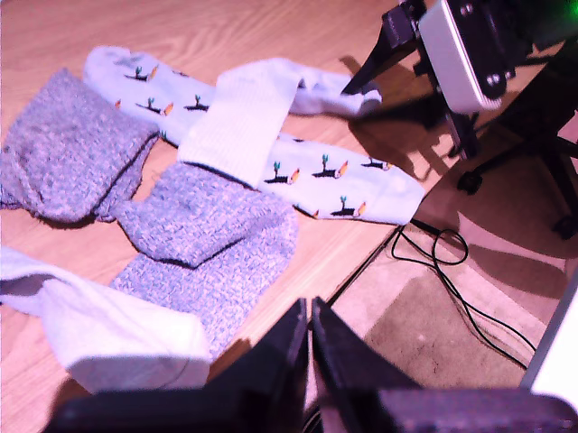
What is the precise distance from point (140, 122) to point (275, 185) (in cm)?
11.7

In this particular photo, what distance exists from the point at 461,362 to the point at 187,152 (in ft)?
3.520

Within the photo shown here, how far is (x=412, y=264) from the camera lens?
1.300 metres

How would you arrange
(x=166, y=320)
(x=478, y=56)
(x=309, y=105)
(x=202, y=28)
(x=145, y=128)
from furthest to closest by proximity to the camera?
(x=202, y=28)
(x=309, y=105)
(x=145, y=128)
(x=478, y=56)
(x=166, y=320)

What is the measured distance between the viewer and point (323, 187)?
1.104 feet

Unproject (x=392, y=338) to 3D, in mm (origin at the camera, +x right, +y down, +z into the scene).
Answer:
(270, 326, 1138)

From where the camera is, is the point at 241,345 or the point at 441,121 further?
the point at 441,121

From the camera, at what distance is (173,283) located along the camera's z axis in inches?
10.59

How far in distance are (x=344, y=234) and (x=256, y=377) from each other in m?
0.248

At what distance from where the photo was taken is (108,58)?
353 mm

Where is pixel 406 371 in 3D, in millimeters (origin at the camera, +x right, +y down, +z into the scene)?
(296, 398, 1089)

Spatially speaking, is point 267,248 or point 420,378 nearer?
point 267,248

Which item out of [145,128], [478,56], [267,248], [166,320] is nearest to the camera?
[166,320]

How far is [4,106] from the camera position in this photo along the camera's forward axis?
12.74 inches

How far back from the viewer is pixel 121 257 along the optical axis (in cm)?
27.7

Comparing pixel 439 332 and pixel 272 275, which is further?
pixel 439 332

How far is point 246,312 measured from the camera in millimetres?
267

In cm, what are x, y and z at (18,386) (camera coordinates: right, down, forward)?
(-15.2, 9.1, 22.4)

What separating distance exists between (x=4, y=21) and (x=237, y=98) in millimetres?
232

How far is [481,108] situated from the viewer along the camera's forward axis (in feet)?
0.854

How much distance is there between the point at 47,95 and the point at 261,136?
163mm

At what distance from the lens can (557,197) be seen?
1.668 meters

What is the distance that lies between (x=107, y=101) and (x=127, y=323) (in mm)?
199
